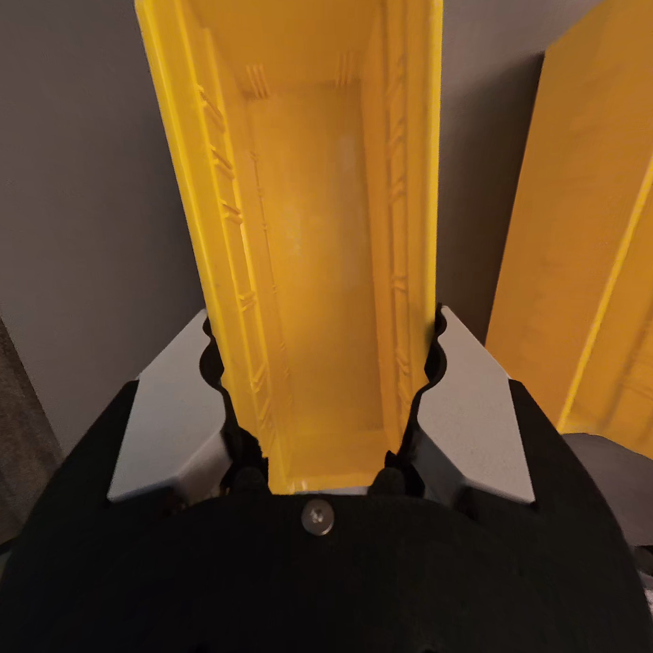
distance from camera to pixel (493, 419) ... 7.2 centimeters
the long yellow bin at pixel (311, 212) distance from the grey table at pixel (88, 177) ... 16.4 centimeters
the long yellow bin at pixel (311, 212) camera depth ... 19.1 centimeters
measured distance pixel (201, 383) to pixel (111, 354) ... 22.8 centimeters
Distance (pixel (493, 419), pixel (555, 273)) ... 15.0 centimeters
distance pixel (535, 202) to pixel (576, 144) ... 3.8 centimeters
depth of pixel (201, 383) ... 8.4 centimeters
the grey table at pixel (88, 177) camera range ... 19.8 centimeters
